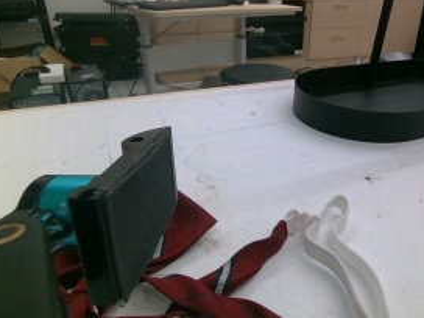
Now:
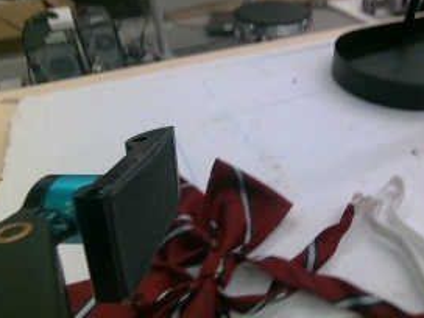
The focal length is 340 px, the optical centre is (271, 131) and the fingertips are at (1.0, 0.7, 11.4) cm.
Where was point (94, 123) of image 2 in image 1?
[28, 143]
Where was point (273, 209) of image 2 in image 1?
[191, 225]
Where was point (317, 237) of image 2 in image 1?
[235, 254]
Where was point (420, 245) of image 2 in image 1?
[360, 271]
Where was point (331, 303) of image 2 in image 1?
out of view
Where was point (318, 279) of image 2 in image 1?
[226, 303]
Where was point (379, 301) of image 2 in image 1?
out of view
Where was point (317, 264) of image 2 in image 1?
[229, 285]
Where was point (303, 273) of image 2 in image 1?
[208, 294]
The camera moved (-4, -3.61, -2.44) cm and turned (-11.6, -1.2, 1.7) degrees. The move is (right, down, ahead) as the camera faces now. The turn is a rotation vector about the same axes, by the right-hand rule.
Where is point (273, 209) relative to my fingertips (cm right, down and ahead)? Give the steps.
Same point in image 1: (191, 225)
Lens distortion: small
With the camera's turn undone = (191, 225) rotated by (11.6, 1.2, -1.7) degrees = (203, 156)
Shift in x = 203 − 273 = -70 px
Pixels from centre = 203 − 271 = -68 px
Depth = (focal length × move right − pixels from centre × move ahead) / shift = (340 × (-4) − (-68) × (-2.44)) / (-70) = (-1360 − 165.92) / (-70) = -1525.92 / (-70) = 21.8 cm
Right of the camera = (x − centre x) × depth / focal length = (273 − 271) × 21.8 / 340 = 0.1 cm
Down from the camera = (y − centre y) × depth / focal length = (209 − 131) × 21.8 / 340 = 5.0 cm
Offset = (right, down, depth) − fingertips = (0.1, 5.0, 21.8) − (1.0, 0.7, 11.4) = (-0.9, 4.3, 10.4) cm
Between the fingers? no
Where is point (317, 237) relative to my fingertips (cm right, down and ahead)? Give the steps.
Same point in image 1: (235, 254)
Lens distortion: small
With the camera's turn undone = (235, 254) rotated by (11.6, 1.2, -1.7) degrees = (246, 181)
Shift in x = 246 − 317 = -71 px
Pixels from centre = 246 − 271 = -25 px
Depth = (focal length × move right − pixels from centre × move ahead) / shift = (340 × (-4) − (-25) × (-2.44)) / (-71) = (-1360 − 61) / (-71) = -1421 / (-71) = 20.0 cm
Right of the camera = (x − centre x) × depth / focal length = (317 − 271) × 20.0 / 340 = 2.7 cm
Down from the camera = (y − centre y) × depth / focal length = (237 − 131) × 20.0 / 340 = 6.2 cm
Offset = (right, down, depth) − fingertips = (2.7, 6.2, 20.0) − (1.0, 0.7, 11.4) = (1.7, 5.5, 8.6) cm
Between the fingers? no
